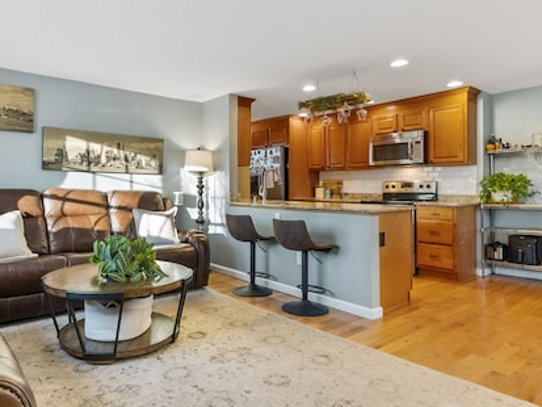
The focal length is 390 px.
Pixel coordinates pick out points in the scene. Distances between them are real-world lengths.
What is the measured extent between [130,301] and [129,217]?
186 cm

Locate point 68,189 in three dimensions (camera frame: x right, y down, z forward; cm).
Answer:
(-225, -15, 408)

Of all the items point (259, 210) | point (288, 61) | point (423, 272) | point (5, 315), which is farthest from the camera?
point (423, 272)

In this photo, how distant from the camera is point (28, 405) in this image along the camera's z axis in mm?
974

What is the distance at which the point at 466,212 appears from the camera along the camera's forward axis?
5077mm

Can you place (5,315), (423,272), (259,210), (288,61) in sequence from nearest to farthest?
(5,315)
(288,61)
(259,210)
(423,272)

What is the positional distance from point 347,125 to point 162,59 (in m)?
3.46

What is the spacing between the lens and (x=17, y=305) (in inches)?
116

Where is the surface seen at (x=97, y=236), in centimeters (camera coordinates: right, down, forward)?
(-183, 35, 393)

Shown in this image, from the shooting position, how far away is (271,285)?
4314mm

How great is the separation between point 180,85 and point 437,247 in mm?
3687

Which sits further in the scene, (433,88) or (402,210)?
(433,88)

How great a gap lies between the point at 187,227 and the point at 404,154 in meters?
3.15

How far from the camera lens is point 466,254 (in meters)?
5.08

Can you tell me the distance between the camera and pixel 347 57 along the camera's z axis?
369 centimetres

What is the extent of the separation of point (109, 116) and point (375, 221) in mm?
3296

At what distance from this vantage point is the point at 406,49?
3539 millimetres

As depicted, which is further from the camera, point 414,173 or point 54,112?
point 414,173

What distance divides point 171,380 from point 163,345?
16.2 inches

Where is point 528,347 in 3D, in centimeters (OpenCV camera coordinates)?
(176, 99, 297)

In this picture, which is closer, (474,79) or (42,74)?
(42,74)

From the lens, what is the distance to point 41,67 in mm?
3701

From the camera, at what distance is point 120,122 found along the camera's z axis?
461 cm
